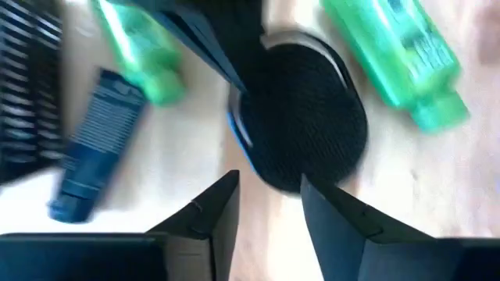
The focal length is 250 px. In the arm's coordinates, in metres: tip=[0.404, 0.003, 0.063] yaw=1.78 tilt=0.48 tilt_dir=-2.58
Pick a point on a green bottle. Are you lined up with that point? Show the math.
Green bottle: pixel (407, 58)
Going straight down, the gripper lands at: (282, 181)
Error right in the image ~ 0.065 m
Error up in the image ~ 0.063 m
Image right, in the arm's axes = (cos(yaw), sin(yaw)) = (cos(1.78), sin(1.78)) = (-0.208, 0.978)
Image up, in the arm's axes = (-sin(yaw), cos(yaw)) = (-0.978, -0.208)
Move = error right * image right + error up * image up = 0.065 * (-0.208, 0.978) + 0.063 * (-0.978, -0.208) = (-0.075, 0.050) m
New position = tip + move = (0.404, 0.003) + (-0.075, 0.050) = (0.329, 0.053) m
Distance to move = sqrt((-0.075)**2 + 0.050**2) = 0.090 m
Lined up (within 0.02 m)? 0.090 >= 0.02, so no
